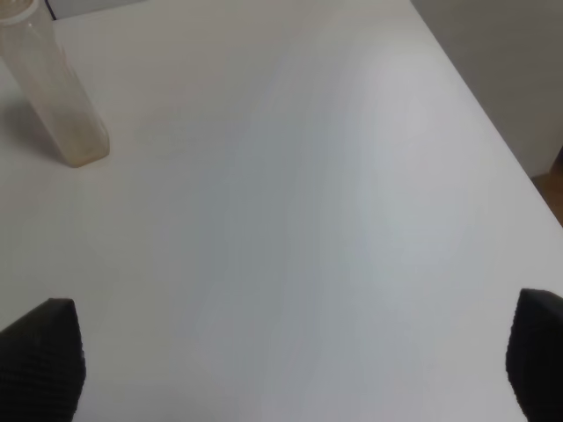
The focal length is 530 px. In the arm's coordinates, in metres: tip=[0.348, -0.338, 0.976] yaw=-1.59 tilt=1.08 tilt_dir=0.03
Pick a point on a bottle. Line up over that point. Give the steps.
Bottle: at (33, 57)
Going straight down, the gripper lands: below the image
Gap right in the image: about -0.199 m
Gap up in the image: about 0.297 m
Image right, in the arm's axes = (cos(yaw), sin(yaw)) = (cos(-1.59), sin(-1.59)) = (-0.019, -1.000)
Image up, in the arm's axes = (-sin(yaw), cos(yaw)) = (1.000, -0.019)
Move = gap right * image right + gap up * image up = -0.199 * (-0.019, -1.000) + 0.297 * (1.000, -0.019) = (0.301, 0.193) m
Target = tip + move = (0.348, -0.338) + (0.301, 0.193) = (0.649, -0.145) m
Length of the move = sqrt(0.301^2 + 0.193^2) = 0.358 m
Lined up before moving (within 0.02 m)? 0.358 >= 0.02, so no
